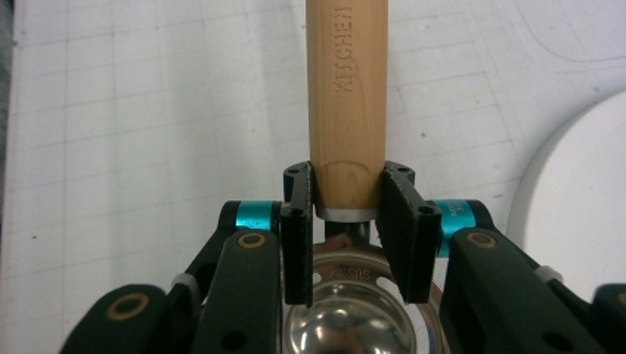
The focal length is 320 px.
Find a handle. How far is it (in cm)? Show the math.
Pixel: (346, 22)
Opposite edges: (309, 111), (384, 111)
Apparent span = 384 - 309 = 75 px
Actual span ≈ 2.2 cm
Distance = focal length · actual span / apparent span = 320 · 2.2 / 75 = 9.4 cm
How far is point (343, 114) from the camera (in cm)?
9.1
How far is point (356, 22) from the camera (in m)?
0.088
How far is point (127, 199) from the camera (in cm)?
14.4
